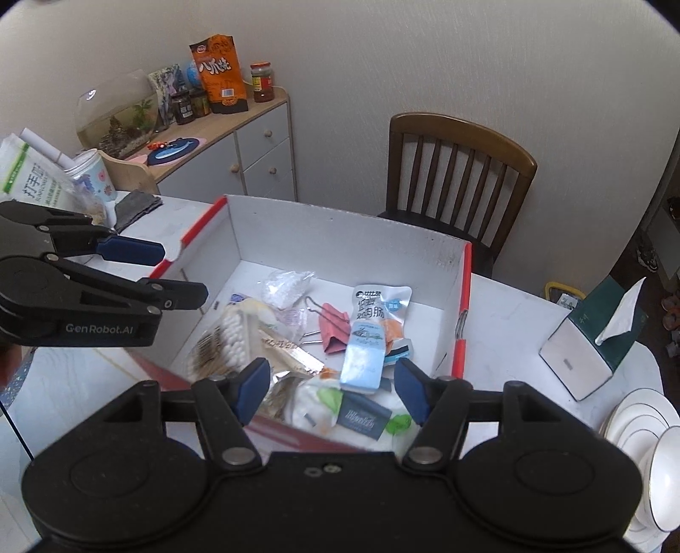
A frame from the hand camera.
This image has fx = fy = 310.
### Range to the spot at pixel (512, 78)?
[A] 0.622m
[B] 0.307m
[A]

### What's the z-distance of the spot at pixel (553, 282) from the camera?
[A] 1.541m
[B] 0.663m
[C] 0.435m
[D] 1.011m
[D]

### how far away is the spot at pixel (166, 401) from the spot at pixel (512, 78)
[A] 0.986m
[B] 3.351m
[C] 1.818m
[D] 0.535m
[A]

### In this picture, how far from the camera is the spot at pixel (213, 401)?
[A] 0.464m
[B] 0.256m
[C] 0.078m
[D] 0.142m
[C]

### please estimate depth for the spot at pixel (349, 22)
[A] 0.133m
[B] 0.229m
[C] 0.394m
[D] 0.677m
[D]

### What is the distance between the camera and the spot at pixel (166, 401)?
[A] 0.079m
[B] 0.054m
[A]

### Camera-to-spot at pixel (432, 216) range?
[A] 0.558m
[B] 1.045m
[B]

